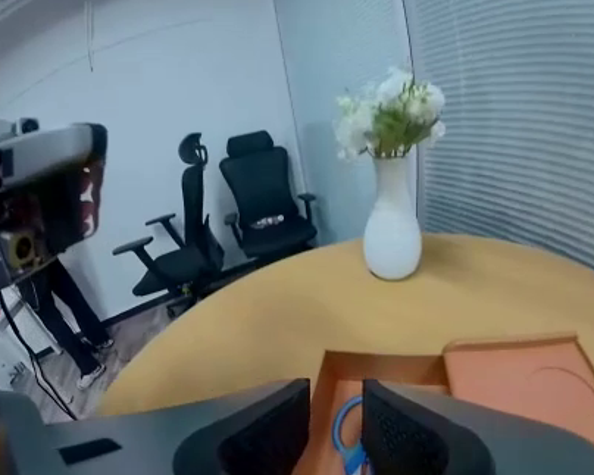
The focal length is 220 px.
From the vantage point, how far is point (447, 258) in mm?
393

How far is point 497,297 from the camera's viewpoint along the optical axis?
25.6 centimetres

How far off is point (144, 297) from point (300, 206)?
1.555 meters

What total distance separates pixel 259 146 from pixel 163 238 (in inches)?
40.62

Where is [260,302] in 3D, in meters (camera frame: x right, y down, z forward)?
(-0.065, 0.112, 0.380)

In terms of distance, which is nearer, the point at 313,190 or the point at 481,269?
the point at 481,269

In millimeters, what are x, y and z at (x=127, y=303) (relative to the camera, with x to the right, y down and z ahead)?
(-1515, 522, 1707)

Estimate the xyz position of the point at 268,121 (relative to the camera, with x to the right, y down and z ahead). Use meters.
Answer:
(-0.234, -0.893, 1.667)

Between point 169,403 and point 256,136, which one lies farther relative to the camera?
point 256,136

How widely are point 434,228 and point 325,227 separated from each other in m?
0.957

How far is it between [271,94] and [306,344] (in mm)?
1828

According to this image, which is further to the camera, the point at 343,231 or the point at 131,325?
the point at 131,325

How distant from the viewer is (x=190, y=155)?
1.199 metres

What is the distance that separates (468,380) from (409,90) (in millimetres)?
286

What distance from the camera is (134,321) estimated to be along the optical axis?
1.657 meters

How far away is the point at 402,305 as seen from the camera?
300 mm

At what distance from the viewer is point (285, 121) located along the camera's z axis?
163.4cm

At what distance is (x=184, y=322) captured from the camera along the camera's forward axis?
365mm

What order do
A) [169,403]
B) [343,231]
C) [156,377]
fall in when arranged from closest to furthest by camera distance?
[169,403] < [156,377] < [343,231]

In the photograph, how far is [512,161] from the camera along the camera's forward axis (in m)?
0.398

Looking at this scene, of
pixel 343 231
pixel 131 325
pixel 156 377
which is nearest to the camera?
pixel 156 377

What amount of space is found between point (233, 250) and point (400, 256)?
68.36 inches

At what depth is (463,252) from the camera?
1.312 feet
